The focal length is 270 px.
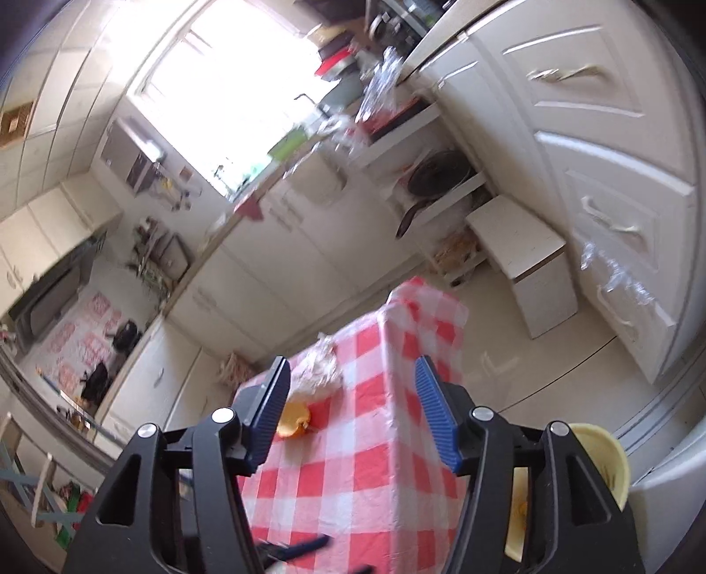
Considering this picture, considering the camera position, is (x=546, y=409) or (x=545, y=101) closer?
(x=545, y=101)

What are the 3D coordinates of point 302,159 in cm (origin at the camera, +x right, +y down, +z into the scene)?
(-18.0, -48.9, 87.1)

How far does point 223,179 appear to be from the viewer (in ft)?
5.14

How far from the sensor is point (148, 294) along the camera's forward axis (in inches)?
70.54

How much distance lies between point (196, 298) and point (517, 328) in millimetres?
1559

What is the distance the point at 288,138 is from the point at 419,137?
535mm

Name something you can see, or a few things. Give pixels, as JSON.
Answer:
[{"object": "crumpled clear wrapper", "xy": [320, 369]}]

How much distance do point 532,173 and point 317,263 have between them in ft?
3.23

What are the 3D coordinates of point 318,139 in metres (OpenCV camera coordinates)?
(-0.130, -0.587, 0.893)

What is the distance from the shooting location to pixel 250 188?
1545mm

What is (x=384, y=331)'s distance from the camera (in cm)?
44.6

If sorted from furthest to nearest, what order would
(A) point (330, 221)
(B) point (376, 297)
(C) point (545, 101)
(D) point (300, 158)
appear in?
(B) point (376, 297)
(A) point (330, 221)
(D) point (300, 158)
(C) point (545, 101)

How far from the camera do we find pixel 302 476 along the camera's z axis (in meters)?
0.34

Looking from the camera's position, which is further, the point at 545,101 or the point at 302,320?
the point at 302,320

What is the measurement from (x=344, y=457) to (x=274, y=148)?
44.94 inches

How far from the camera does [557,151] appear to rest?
1.002 ft

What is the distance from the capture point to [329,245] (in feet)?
3.94

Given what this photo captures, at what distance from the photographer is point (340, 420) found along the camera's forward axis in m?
0.37
